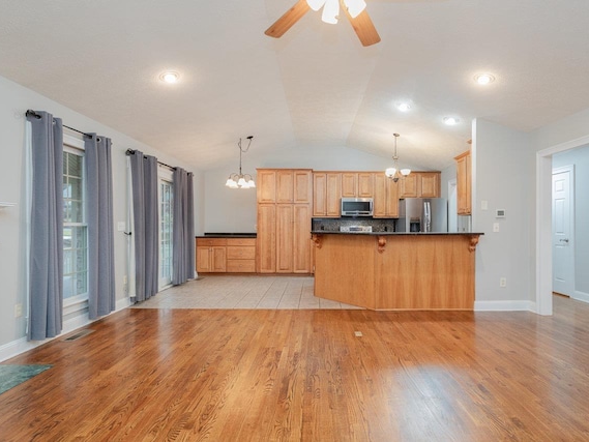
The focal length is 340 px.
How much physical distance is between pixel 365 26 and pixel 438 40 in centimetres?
126

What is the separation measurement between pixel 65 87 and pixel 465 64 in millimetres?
3875

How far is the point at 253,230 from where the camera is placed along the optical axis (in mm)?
8197

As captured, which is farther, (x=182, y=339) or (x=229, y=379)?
(x=182, y=339)

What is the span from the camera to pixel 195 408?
2.11 metres

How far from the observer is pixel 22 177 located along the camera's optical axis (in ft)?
10.4

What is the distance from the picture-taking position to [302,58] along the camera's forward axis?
3.71m

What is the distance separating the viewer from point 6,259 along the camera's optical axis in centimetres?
301

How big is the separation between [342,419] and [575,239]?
16.9ft

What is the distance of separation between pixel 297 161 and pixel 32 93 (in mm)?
5392

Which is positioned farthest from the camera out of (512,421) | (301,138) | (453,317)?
(301,138)

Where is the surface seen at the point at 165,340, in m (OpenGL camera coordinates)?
(-1.27, -1.17, -3.41)

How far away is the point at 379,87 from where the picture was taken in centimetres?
427

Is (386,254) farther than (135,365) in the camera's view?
Yes

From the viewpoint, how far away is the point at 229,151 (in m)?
7.09

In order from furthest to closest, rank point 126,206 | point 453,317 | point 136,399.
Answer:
point 126,206 → point 453,317 → point 136,399

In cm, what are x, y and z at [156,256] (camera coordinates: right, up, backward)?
(-219, -56, -553)

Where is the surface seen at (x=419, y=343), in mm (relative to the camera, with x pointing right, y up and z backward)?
(1202, -1168, -3214)

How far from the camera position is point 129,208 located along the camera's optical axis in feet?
16.0

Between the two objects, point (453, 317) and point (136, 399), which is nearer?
point (136, 399)

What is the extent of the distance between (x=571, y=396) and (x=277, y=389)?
1.92m

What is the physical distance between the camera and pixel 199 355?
2977 millimetres

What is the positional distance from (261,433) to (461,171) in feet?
16.7
